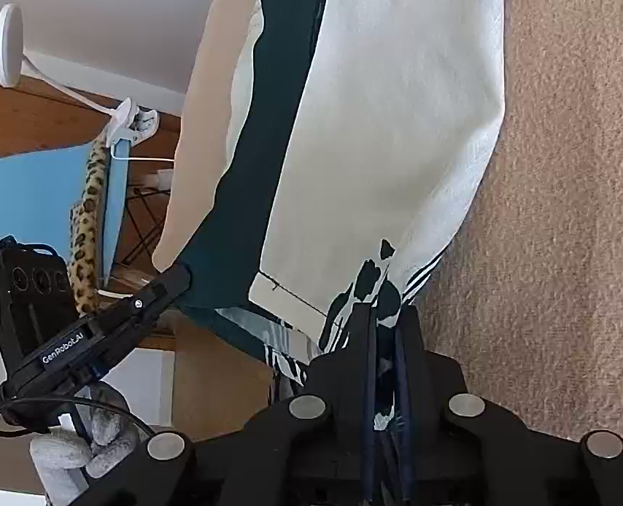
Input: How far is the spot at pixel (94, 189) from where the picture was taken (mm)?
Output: The camera is 724 mm from the spot at pixel (94, 189).
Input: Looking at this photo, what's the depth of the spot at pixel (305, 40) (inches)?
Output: Close to 9.0 in.
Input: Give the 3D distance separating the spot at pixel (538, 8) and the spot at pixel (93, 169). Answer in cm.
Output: About 79.1 cm apart.
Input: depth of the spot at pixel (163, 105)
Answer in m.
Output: I'd estimate 1.646 m.
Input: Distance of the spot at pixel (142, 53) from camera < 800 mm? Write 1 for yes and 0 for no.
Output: 0
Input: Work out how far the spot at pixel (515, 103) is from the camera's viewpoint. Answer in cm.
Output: 10.5 cm or so.
